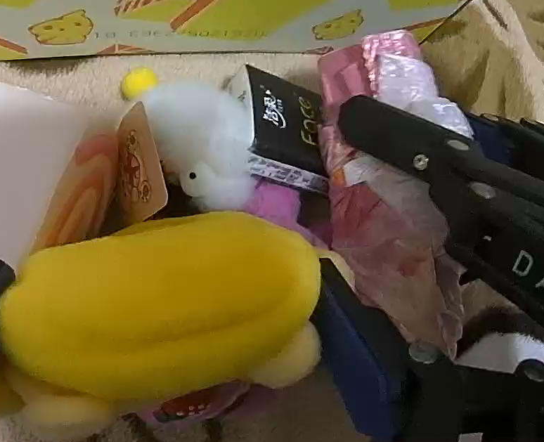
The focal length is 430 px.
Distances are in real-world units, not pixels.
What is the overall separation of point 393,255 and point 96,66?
0.503ft

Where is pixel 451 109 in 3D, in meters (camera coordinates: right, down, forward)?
(0.065, -0.036, 0.141)

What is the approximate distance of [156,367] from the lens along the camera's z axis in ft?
0.275

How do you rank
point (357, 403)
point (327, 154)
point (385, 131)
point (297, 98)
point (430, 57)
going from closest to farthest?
point (357, 403)
point (385, 131)
point (327, 154)
point (297, 98)
point (430, 57)

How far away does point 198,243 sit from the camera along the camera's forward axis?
9.6cm

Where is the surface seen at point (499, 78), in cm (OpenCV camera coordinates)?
(16.7, -8.9, 26.6)

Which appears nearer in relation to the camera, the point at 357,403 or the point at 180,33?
the point at 357,403

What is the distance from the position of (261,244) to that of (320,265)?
2.3 cm

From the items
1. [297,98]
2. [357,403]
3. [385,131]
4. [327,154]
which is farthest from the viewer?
[297,98]

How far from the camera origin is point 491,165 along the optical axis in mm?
107

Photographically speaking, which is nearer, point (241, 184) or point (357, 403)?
point (357, 403)

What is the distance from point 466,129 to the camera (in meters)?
0.141

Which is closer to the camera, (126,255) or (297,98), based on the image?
(126,255)

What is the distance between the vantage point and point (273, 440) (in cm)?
17.8

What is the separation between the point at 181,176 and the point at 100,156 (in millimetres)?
31

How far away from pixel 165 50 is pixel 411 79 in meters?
0.113

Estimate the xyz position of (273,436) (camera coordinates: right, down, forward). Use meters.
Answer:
(0.006, 0.097, 0.178)

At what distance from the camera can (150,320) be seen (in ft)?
0.275

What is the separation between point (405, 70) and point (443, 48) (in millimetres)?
141

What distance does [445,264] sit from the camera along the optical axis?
5.64 inches

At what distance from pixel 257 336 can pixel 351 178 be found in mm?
77

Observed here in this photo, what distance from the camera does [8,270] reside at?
0.287 ft

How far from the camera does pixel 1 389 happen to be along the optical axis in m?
0.085
